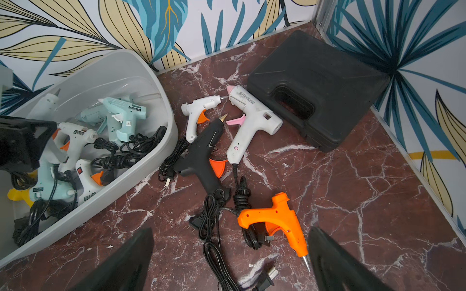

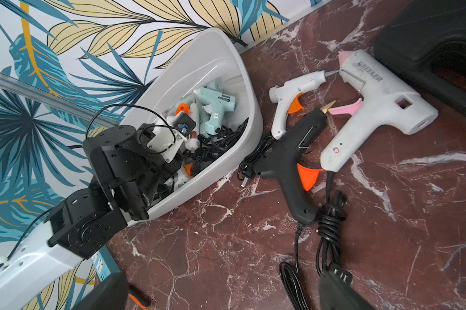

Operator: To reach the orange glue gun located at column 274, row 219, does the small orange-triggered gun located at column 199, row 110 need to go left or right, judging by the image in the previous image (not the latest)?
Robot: right
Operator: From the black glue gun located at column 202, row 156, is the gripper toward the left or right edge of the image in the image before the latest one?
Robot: right
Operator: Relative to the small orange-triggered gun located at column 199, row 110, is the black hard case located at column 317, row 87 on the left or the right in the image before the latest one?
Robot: right
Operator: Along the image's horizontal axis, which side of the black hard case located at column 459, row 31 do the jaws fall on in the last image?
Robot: left
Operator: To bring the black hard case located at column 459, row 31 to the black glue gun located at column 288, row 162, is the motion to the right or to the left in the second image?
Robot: left
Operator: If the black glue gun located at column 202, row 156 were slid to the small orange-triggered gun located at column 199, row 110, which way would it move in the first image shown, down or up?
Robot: up
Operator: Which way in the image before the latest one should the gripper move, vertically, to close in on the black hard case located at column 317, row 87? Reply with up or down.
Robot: up
